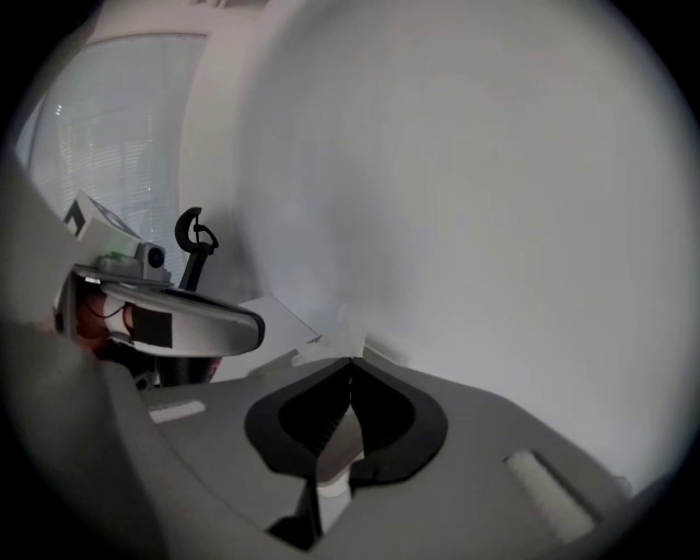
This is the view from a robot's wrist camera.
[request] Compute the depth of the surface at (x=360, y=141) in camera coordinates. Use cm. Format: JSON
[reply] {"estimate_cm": 15.3}
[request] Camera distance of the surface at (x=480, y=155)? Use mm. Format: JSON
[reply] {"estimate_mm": 87}
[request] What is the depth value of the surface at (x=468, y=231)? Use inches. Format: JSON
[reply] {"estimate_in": 4.4}
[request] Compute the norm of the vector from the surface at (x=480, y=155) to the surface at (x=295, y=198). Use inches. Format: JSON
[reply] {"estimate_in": 10.6}
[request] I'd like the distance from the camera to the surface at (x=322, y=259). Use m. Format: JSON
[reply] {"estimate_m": 0.261}
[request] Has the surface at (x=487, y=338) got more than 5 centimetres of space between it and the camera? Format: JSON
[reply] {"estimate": true}
